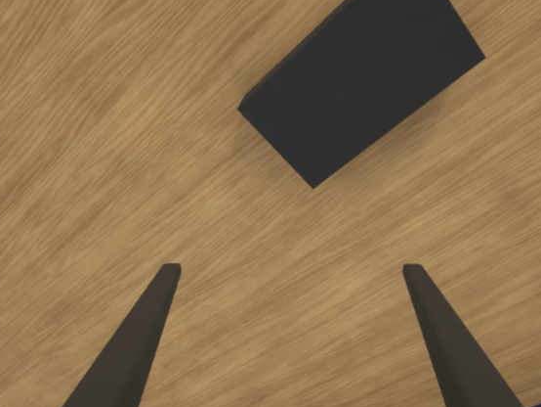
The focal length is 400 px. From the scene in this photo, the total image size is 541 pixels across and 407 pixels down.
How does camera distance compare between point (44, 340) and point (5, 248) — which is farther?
point (44, 340)

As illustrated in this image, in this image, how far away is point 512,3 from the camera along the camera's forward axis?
0.217 meters

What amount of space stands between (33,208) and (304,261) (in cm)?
20.8

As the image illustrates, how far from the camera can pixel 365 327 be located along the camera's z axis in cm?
33.9

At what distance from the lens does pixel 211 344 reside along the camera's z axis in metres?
0.364

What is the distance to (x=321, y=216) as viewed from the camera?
291 millimetres

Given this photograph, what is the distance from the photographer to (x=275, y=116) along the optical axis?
0.739ft

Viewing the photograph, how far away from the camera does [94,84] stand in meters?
0.259

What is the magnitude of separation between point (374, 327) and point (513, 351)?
0.399 feet

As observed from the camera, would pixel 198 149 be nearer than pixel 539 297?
Yes

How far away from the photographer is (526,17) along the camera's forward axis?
0.220 m

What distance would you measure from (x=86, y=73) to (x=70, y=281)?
0.577 feet

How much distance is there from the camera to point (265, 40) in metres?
0.237

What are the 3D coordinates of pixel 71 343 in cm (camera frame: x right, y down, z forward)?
(-18.4, 13.0, 37.8)

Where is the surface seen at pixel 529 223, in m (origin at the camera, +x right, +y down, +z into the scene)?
(0.182, 0.014, 0.279)

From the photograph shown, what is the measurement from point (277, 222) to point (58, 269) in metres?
0.188

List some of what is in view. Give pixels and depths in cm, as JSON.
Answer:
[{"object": "box", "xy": [360, 73], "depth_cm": 21.0}]

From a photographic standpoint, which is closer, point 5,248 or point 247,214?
point 247,214
